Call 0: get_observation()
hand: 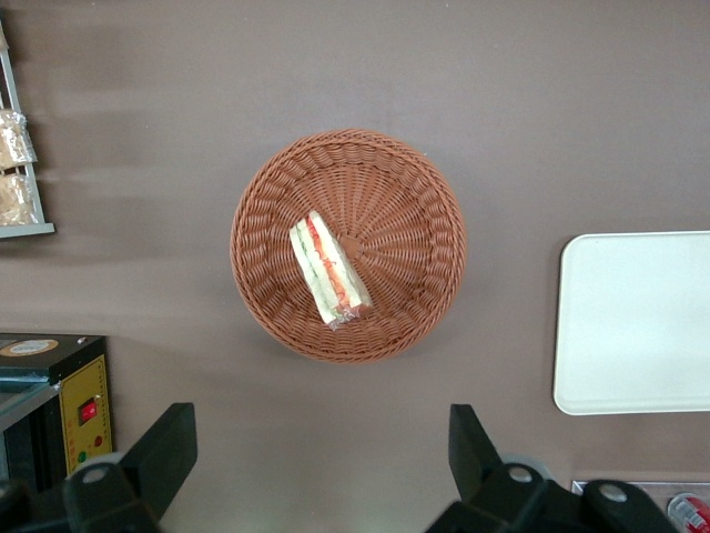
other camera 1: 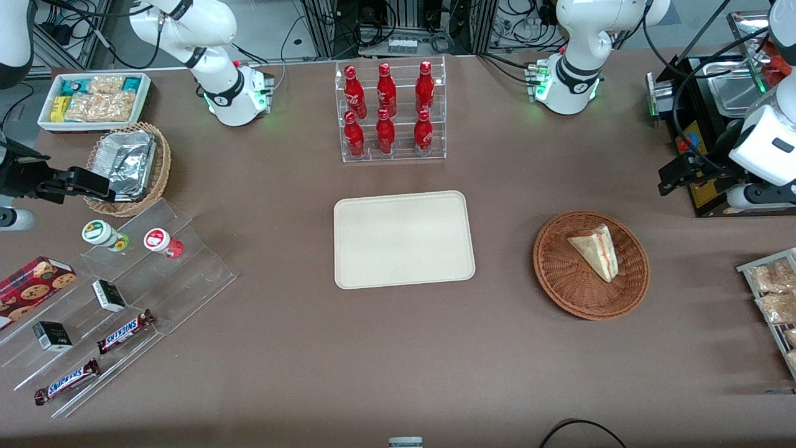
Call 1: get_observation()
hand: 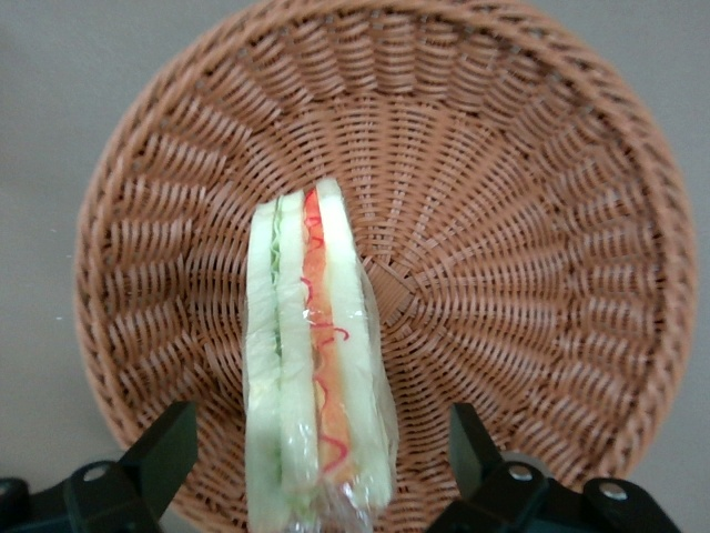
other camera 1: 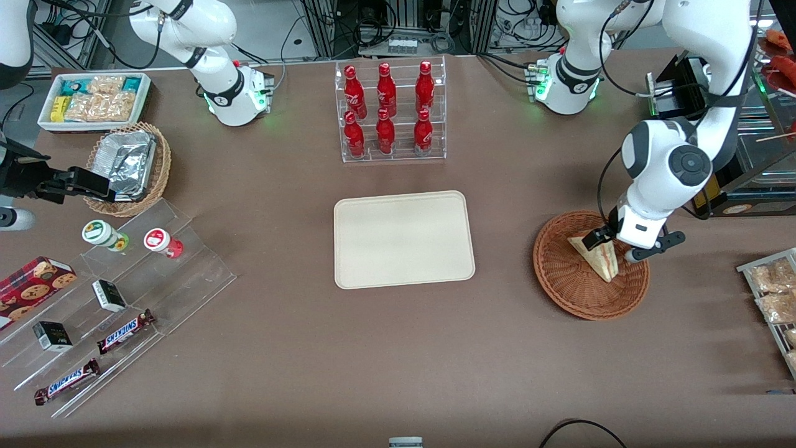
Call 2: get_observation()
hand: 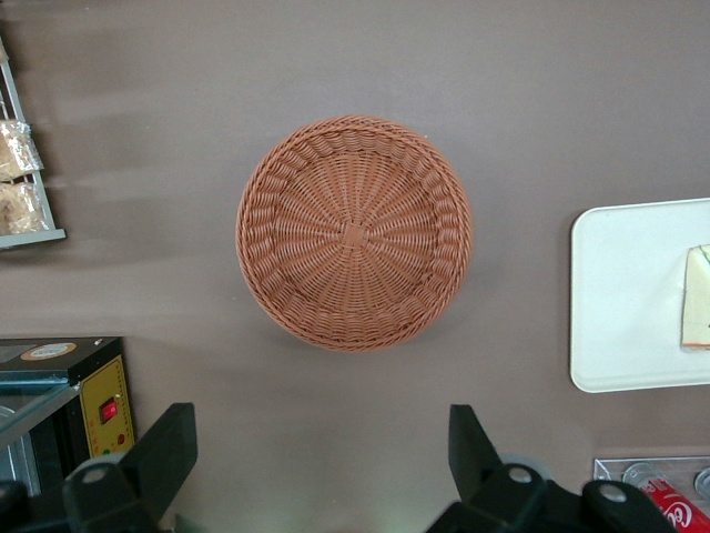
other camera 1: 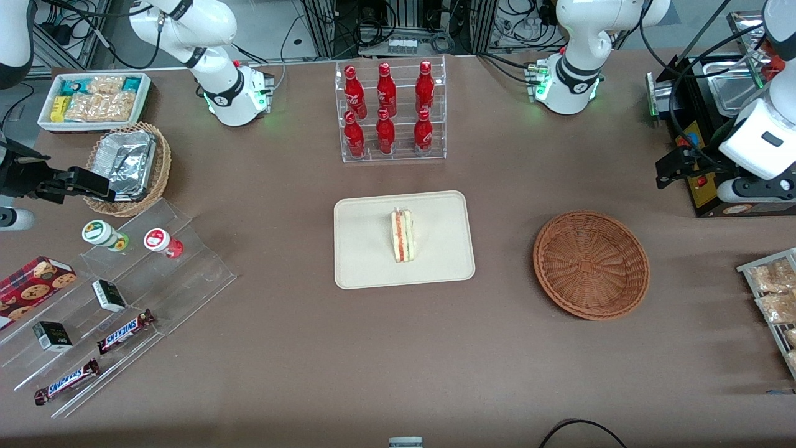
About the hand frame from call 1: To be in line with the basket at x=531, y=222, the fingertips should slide 108 millimetres right.
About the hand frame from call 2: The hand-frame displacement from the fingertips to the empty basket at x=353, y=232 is 8 millimetres right, 36 millimetres up and 422 millimetres forward.
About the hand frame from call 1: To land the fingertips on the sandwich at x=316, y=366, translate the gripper 3 millimetres left, 20 millimetres up and 6 millimetres back.
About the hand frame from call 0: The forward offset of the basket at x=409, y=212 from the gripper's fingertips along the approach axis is 420 millimetres.
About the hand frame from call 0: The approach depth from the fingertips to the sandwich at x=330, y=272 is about 338 millimetres.
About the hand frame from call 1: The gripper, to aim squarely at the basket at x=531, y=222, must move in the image up.
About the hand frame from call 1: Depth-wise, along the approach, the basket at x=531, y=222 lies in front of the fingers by 83 millimetres.
